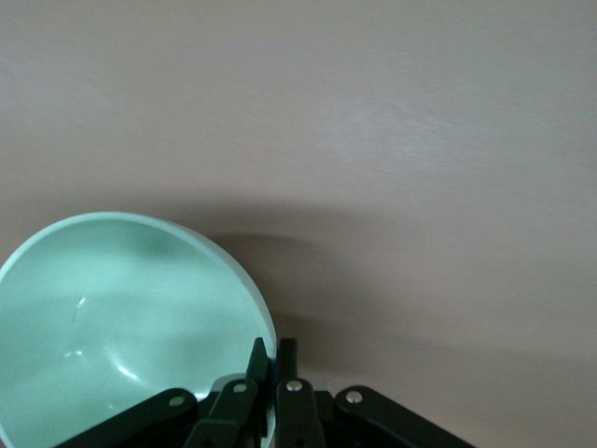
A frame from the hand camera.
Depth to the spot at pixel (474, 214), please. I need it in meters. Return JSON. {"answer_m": 0.191}
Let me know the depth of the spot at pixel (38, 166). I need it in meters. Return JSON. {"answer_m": 0.207}
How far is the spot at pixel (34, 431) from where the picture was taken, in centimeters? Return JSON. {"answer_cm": 16.1}
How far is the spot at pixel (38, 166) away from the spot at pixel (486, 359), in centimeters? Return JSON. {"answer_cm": 27.8}
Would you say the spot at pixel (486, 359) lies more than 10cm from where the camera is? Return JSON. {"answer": true}
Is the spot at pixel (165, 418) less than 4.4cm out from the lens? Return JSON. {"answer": false}
